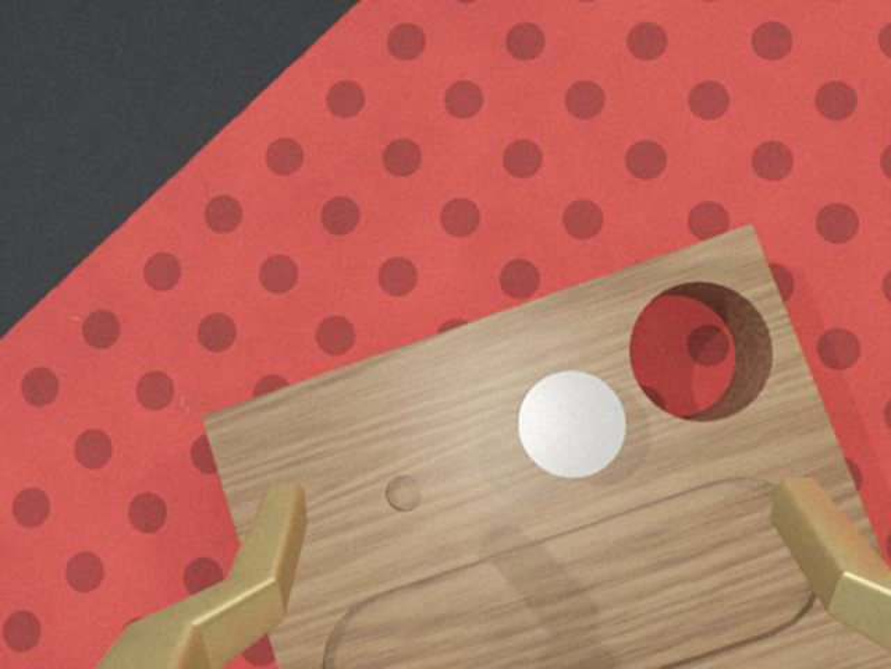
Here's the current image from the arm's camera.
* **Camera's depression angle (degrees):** 84
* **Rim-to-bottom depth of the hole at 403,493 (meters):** 0.003
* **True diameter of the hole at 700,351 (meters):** 0.043
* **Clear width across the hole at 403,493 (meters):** 0.011
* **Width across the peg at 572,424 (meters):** 0.031
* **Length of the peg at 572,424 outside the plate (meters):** 0.011
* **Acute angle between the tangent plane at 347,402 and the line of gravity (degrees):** 90
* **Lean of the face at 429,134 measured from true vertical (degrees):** 90
